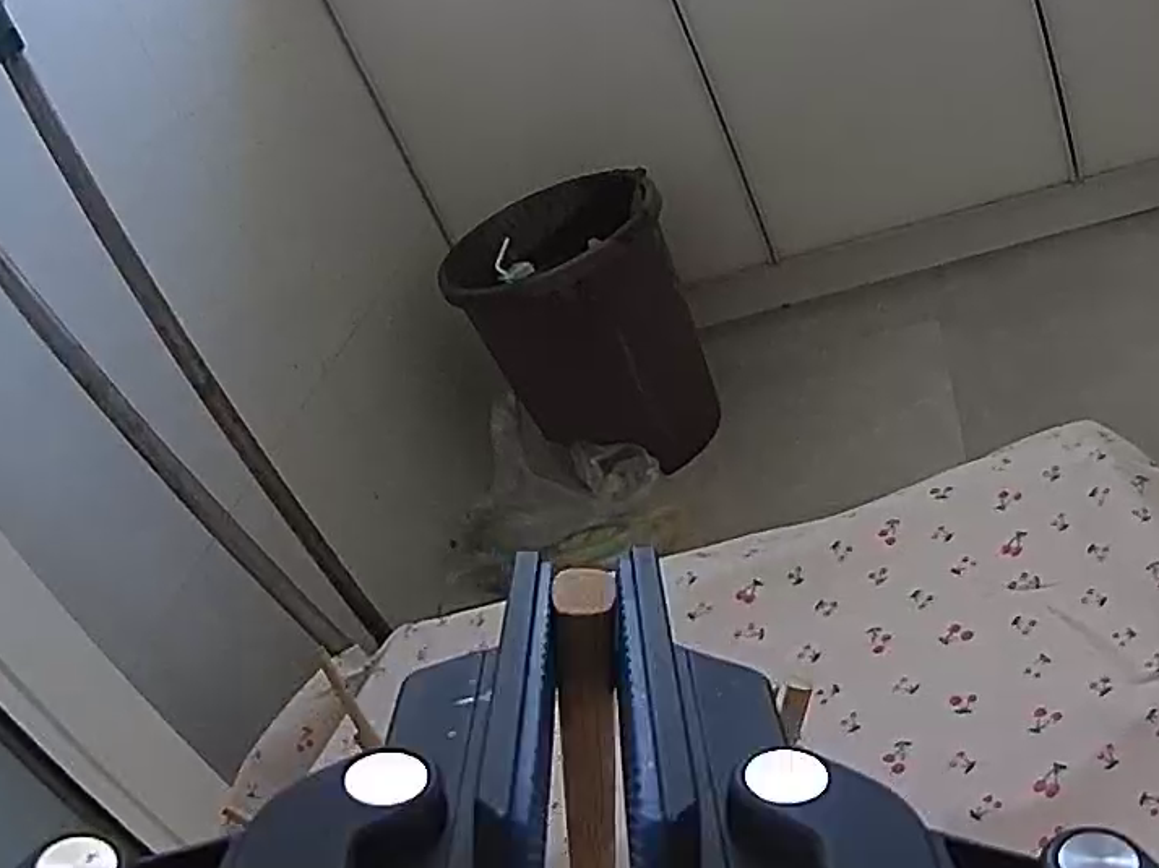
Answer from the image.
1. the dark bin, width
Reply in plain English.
21.6 cm, roughly.
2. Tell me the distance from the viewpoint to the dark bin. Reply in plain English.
About 104.2 cm from the camera.
